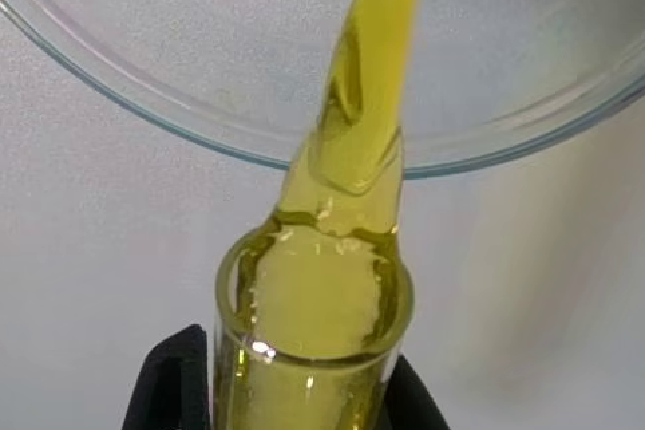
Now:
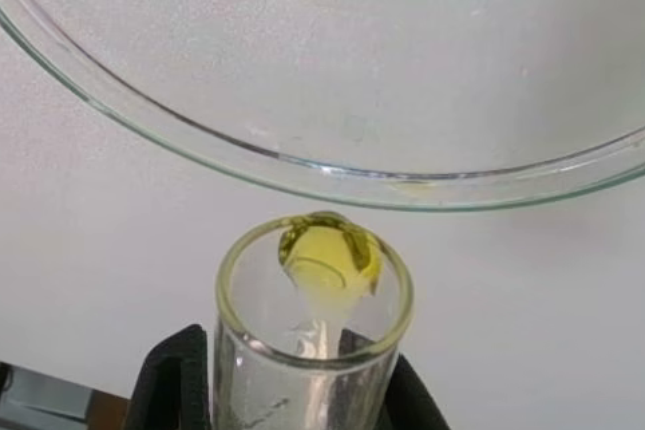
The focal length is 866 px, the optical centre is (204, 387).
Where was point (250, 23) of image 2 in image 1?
out of view
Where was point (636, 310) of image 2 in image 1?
[567, 398]
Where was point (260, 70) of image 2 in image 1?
[190, 11]
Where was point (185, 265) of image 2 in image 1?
[110, 312]
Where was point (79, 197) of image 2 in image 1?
[6, 218]
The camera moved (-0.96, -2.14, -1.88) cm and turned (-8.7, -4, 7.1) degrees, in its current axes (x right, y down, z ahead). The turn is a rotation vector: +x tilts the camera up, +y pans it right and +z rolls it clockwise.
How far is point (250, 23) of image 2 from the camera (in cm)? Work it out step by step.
Match in image 1: out of view, so can't triangulate
Depth by eye: about 12.6 cm
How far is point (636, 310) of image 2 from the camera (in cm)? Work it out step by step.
Match in image 1: (567, 398)
Lens distortion: small
With the camera's turn undone = (567, 398) rotated by (8.7, 4, -7.1) degrees = (636, 213)
Shift in y = 213 - 310 = -97 px
Pixels from centre = 213 - 387 = -174 px
Depth = (focal length * move down - pixels from centre * move ahead) / shift = (866 * (-2.14) - (-174) * (-1.88)) / (-97) = (-1853.24 - 327.12) / (-97) = -2180.36 / (-97) = 22.5 cm
